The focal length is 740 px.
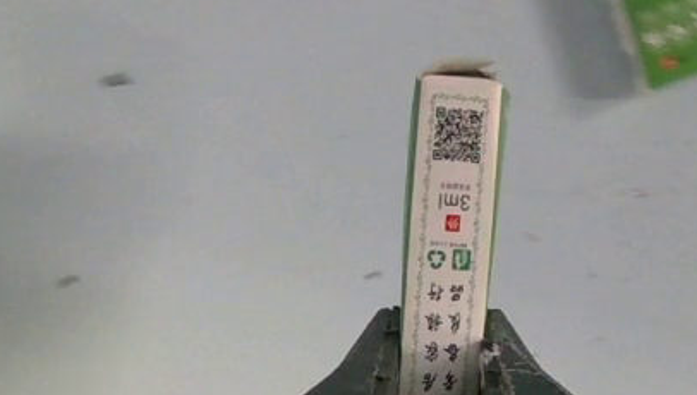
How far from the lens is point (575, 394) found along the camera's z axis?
0.789ft

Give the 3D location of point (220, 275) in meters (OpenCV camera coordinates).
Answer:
(-0.041, 0.026, 0.252)

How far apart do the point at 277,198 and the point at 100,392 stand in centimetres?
8.8

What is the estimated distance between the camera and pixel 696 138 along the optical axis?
23.7cm

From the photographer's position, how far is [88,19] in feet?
0.84

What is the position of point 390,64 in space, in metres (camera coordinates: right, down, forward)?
(0.015, -0.044, 0.247)

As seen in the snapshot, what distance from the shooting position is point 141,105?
0.838 ft

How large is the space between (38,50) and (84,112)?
0.081ft

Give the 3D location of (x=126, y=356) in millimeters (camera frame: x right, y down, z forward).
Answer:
(-73, 53, 255)

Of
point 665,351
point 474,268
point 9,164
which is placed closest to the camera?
point 474,268

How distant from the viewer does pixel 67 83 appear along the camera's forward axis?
258 millimetres

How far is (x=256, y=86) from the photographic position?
252 mm

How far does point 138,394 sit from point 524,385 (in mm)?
187

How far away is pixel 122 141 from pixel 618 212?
0.17 metres

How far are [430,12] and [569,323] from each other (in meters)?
0.11

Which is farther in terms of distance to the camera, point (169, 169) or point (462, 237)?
point (169, 169)

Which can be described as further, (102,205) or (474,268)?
(102,205)

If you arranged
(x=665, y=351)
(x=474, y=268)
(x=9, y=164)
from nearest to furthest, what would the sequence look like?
(x=474, y=268), (x=665, y=351), (x=9, y=164)

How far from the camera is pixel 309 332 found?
0.25 metres

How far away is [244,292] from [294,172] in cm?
4.3

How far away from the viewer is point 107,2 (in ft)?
0.84

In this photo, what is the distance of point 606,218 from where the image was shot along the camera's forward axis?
0.24 meters
